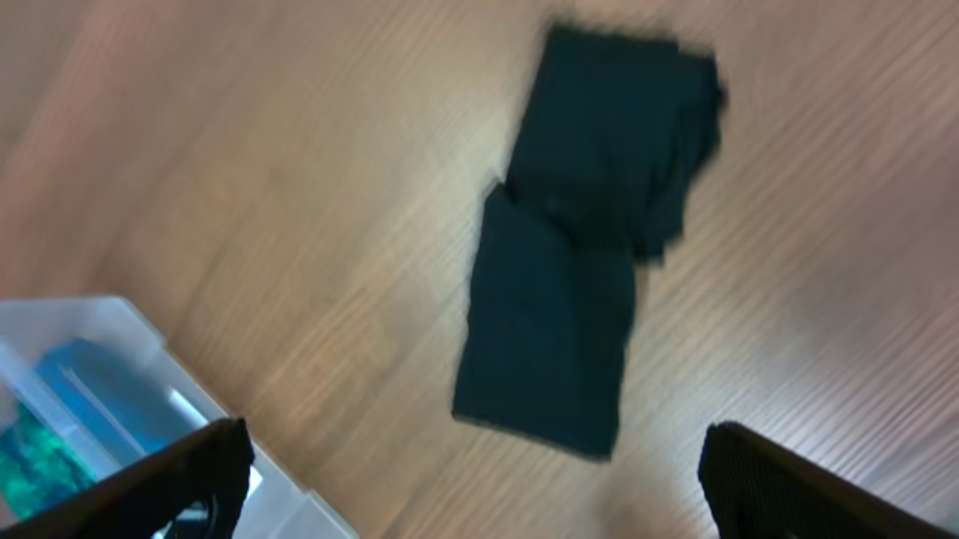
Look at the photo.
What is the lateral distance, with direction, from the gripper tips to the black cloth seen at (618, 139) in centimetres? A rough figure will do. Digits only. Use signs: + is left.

-9

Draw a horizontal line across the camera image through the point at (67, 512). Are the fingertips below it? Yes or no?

No

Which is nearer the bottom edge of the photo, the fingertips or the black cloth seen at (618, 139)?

The fingertips

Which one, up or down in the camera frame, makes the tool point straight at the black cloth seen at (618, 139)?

up

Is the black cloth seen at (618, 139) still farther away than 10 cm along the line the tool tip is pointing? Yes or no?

Yes

